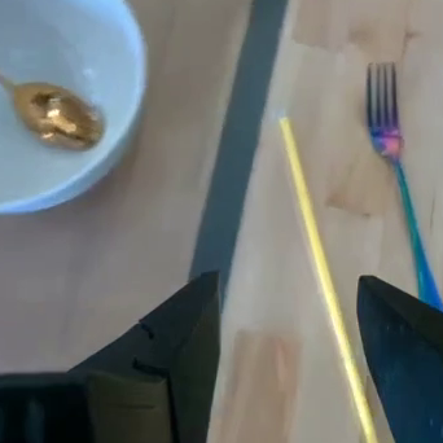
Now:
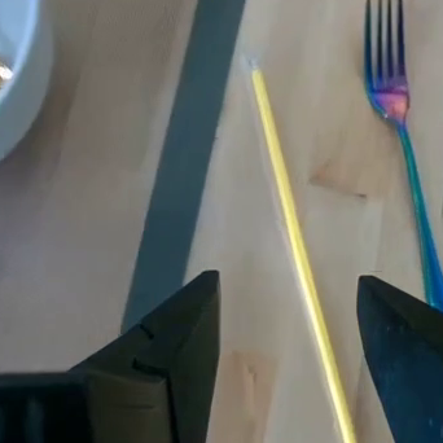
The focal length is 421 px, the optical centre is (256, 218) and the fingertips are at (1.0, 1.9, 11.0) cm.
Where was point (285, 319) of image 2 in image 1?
[308, 310]
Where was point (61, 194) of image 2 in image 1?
[132, 215]
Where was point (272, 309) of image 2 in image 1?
[298, 302]
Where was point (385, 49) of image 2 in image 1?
[382, 105]
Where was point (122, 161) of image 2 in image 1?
[180, 187]
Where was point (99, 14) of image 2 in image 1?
[165, 77]
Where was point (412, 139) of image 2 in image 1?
[405, 172]
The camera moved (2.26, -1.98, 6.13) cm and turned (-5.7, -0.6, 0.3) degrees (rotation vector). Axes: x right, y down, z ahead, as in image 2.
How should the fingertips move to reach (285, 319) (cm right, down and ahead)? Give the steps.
Same point in image 1: (308, 310)
Lens distortion: small
With the camera's turn undone = (308, 310) rotated by (5.7, 0.6, -0.3) degrees = (312, 267)
Disparity in y = 267 - 319 = -52 px
Pixels from centre = 267 - 218 = 49 px
Depth = (focal length · move down - pixels from centre · move ahead) / disparity = (421 · (-1.98) - 49 · 6.13) / (-52) = (-833.58 - 300.37) / (-52) = -1133.95 / (-52) = 21.8 cm
Right of the camera = (x - centre x) · depth / focal length = (285 - 256) · 21.8 / 421 = 1.5 cm
Down from the camera = (y - centre y) · depth / focal length = (319 - 218) · 21.8 / 421 = 5.2 cm
From the fingertips = (right, down, depth) - fingertips = (1.5, 5.2, 21.8) - (1.0, 1.9, 11.0) = (0.5, 3.3, 10.8) cm
Between the fingers? no
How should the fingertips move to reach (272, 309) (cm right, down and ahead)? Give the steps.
Same point in image 1: (298, 302)
Lens distortion: small
With the camera's turn undone = (298, 302) rotated by (5.7, 0.6, -0.3) degrees = (302, 259)
Disparity in y = 259 - 309 = -50 px
Pixels from centre = 259 - 218 = 41 px
Depth = (focal length · move down - pixels from centre · move ahead) / disparity = (421 · (-1.98) - 41 · 6.13) / (-50) = (-833.58 - 251.33) / (-50) = -1084.91 / (-50) = 21.7 cm
Right of the camera = (x - centre x) · depth / focal length = (272 - 256) · 21.7 / 421 = 0.8 cm
Down from the camera = (y - centre y) · depth / focal length = (309 - 218) · 21.7 / 421 = 4.7 cm
From the fingertips = (right, down, depth) - fingertips = (0.8, 4.7, 21.7) - (1.0, 1.9, 11.0) = (-0.2, 2.8, 10.7) cm
Between the fingers? no
